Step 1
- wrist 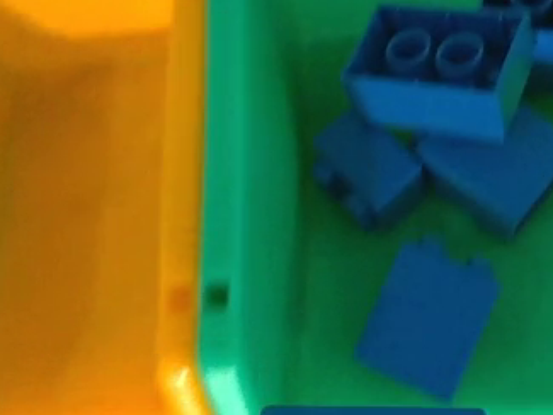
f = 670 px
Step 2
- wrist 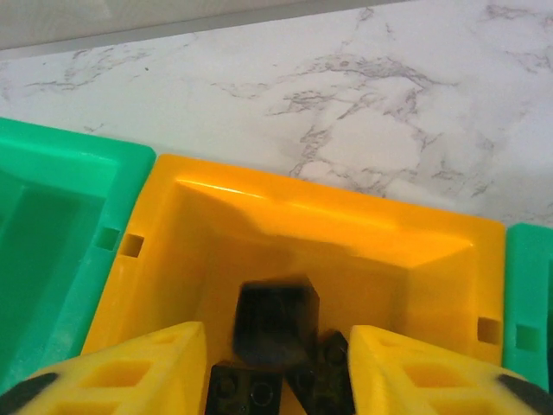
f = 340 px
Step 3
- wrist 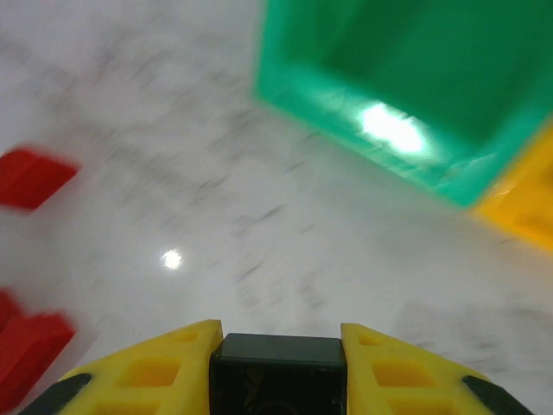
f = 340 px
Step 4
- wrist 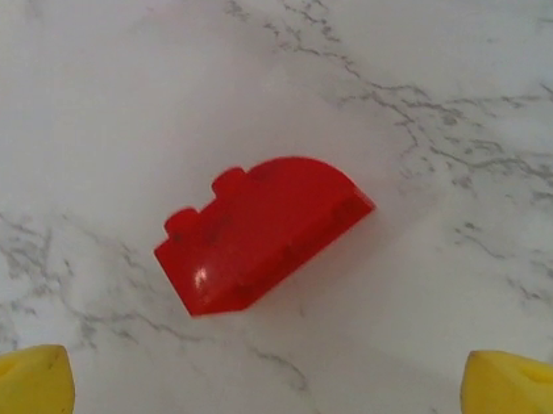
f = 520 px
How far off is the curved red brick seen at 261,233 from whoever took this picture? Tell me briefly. Estimated at 11.5 centimetres.
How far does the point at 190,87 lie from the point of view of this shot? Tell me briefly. Approximately 16.3 centimetres.
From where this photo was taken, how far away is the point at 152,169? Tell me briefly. Its depth is about 16.3 centimetres.
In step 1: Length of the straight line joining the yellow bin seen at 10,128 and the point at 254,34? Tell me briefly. Roughly 13.6 centimetres.
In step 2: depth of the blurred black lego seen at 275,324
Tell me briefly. I'd estimate 13.7 centimetres.
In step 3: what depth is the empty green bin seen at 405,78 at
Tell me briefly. About 19.1 centimetres from the camera.
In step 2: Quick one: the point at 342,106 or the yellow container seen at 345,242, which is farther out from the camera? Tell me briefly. The point at 342,106 is farther.
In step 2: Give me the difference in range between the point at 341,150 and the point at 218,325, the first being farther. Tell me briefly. 3.1 centimetres behind.
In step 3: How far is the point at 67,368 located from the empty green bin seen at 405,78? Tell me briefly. That's roughly 26.8 centimetres.
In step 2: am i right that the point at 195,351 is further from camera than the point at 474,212 No
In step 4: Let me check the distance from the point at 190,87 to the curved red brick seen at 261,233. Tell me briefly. That's roughly 6.9 centimetres.
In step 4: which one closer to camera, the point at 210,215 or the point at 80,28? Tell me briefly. The point at 210,215, I think.
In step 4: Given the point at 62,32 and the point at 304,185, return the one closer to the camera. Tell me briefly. Closer: the point at 304,185
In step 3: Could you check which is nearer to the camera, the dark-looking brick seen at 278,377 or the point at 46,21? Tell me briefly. I'd say the dark-looking brick seen at 278,377.
